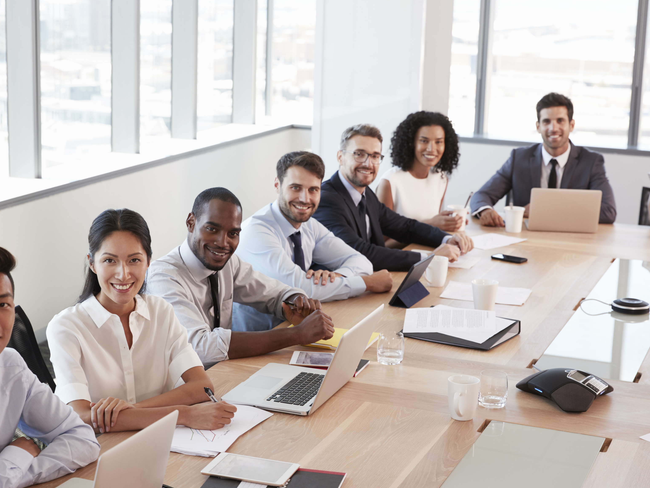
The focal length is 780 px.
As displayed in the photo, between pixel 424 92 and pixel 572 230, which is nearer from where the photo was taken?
pixel 572 230

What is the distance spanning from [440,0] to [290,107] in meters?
2.73

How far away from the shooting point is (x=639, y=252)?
381 cm

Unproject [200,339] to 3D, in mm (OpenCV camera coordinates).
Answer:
(-377, 288, 2356)

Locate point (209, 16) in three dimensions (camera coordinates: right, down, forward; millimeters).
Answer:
(-998, -1968, 6679)

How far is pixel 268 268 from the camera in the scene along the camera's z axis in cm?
305

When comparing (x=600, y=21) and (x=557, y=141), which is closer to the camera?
(x=557, y=141)

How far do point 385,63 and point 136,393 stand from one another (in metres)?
4.07

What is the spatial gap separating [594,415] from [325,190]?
198 cm

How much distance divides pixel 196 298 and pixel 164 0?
13.6 feet

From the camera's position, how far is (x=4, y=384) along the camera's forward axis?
1623 millimetres

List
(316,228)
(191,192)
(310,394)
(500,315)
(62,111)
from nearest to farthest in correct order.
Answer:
(310,394)
(500,315)
(316,228)
(62,111)
(191,192)

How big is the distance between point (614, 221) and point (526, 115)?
8.50 ft

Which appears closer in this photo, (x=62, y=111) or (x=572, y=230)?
(x=572, y=230)

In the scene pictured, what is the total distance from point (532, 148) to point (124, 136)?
115 inches

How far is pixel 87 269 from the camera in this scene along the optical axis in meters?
2.16

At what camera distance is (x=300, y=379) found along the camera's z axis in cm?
217

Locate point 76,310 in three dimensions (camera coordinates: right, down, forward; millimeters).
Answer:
(-651, 174, 2033)

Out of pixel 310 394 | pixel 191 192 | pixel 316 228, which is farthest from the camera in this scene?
pixel 191 192

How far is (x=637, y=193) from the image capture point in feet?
21.2

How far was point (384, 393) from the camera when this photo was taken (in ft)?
6.90

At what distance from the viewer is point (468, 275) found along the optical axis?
3353 millimetres

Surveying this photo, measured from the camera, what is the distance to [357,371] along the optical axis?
2252 millimetres
